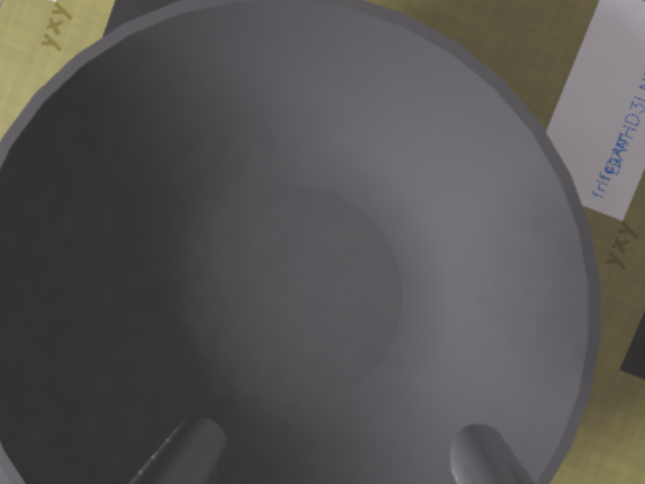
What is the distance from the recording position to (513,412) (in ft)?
0.605

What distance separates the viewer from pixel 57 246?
195mm

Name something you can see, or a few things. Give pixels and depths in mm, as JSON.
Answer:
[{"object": "bowl", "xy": [279, 293], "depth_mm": 211}]

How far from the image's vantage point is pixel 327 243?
0.209 metres

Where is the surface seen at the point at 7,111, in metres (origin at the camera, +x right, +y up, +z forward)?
(-0.098, 0.040, 0.217)

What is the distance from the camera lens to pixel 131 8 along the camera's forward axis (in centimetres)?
21.2

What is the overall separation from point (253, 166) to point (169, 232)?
1.29 inches

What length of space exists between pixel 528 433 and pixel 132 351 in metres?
0.117

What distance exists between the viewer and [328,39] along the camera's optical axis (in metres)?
0.177

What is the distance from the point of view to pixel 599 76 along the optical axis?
20.4 cm

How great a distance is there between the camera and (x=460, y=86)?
17.1 centimetres

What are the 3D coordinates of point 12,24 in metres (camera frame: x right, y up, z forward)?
(-0.095, 0.067, 0.215)

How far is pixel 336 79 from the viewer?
188 millimetres
